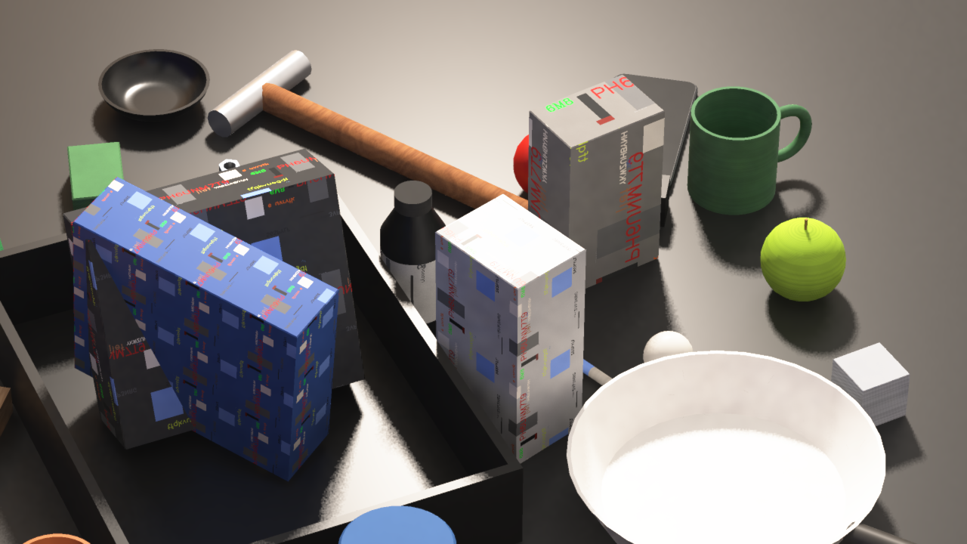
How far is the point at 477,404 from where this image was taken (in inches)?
100.40

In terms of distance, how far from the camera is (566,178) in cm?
269.1

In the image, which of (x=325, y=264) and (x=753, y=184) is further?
(x=753, y=184)

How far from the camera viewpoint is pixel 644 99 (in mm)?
2717

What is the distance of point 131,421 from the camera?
2583 mm

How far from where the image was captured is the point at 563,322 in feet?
8.384

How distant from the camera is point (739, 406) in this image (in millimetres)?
2647

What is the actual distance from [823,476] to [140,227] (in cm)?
55.3

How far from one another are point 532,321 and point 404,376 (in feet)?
0.623

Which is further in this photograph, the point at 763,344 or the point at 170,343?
the point at 763,344

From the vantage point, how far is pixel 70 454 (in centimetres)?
250.7

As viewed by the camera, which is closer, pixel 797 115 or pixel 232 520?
pixel 232 520

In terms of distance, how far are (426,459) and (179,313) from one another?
233 mm

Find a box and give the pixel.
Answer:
(514,319)

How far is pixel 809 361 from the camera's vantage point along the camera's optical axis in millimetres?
2703

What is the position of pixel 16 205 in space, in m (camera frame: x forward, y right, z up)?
(2.855, -0.393, 0.056)

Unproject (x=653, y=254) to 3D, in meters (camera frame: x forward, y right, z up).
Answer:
(2.796, 0.141, 0.015)

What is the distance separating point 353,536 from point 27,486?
0.344 m
